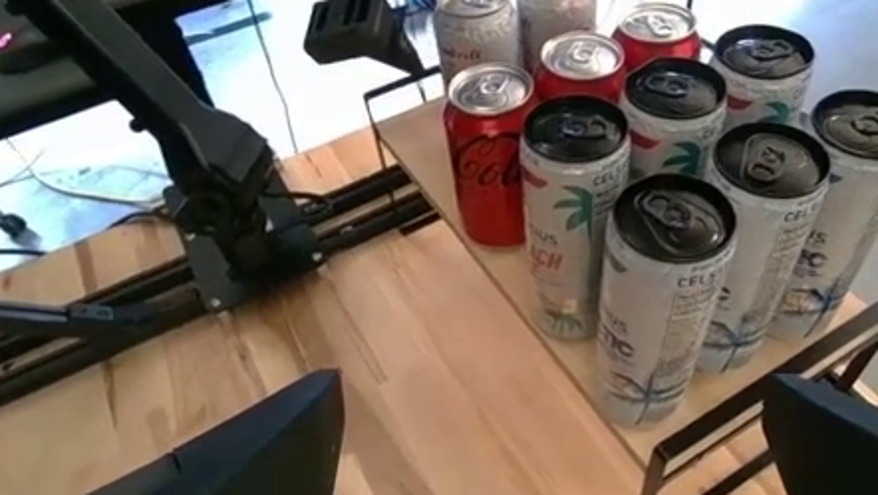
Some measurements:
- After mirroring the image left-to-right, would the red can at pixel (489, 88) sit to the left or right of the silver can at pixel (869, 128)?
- right
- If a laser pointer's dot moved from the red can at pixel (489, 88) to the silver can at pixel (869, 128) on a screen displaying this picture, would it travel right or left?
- right
